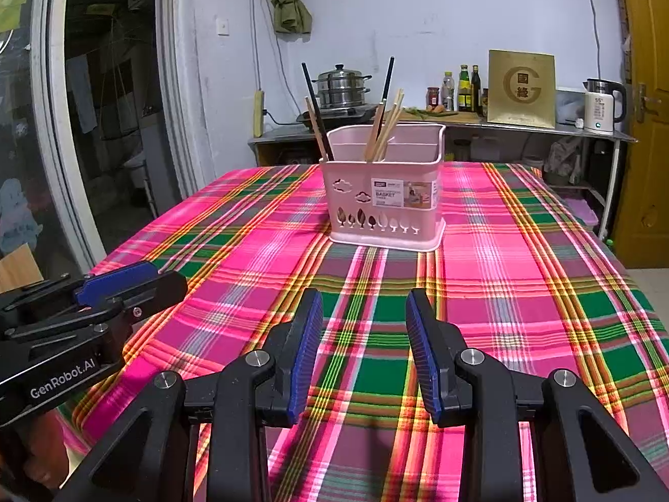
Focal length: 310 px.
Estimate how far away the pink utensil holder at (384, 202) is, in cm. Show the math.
Physical size ≈ 14.0 cm
Opposite edges: (325, 187), (439, 187)
Size in pixels = 439 − 325 = 114 px
Depth = focal length × physical size ÷ size in pixels = 310 × 14.0 ÷ 114 = 38.1 cm
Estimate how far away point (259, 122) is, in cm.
145.7
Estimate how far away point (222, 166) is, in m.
1.32
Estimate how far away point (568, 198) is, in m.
1.38
